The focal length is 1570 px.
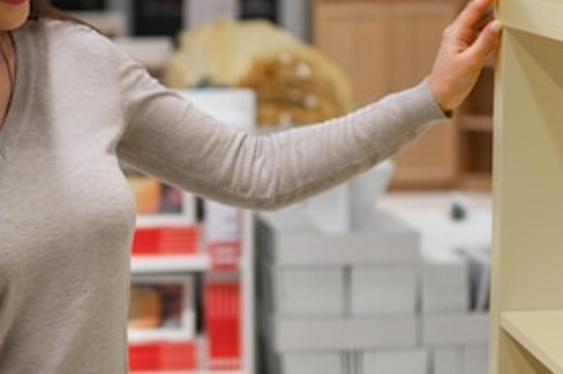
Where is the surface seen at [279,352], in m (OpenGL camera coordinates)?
(-0.01, -0.46, -4.41)

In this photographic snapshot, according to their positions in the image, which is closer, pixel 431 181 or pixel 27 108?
pixel 27 108

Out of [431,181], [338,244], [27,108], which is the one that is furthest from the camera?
[431,181]

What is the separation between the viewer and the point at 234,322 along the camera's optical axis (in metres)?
4.36

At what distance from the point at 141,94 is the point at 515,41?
485 millimetres

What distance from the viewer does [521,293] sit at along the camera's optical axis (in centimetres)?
202

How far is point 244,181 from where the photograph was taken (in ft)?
6.97

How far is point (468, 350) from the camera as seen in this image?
14.9 feet

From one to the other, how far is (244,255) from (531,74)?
2.38 m

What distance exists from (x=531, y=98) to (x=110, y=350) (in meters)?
0.61

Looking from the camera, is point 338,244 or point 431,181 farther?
point 431,181

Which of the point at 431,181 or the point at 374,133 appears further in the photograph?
the point at 431,181

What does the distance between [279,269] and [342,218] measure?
0.84ft

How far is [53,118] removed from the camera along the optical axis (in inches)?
76.6

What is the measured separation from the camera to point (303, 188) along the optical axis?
2.15 m

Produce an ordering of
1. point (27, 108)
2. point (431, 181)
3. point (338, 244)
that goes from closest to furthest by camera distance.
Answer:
1. point (27, 108)
2. point (338, 244)
3. point (431, 181)

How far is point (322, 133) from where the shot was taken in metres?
2.14

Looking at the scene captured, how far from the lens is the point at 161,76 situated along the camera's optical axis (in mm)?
6897

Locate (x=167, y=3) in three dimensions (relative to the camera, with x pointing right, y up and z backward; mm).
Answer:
(-734, 1186, -10090)

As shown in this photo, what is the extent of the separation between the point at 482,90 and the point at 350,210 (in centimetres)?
644

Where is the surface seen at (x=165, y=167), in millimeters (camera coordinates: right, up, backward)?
(-157, 26, -2127)

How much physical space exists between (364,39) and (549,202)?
838 centimetres

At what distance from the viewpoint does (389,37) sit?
10.3 m
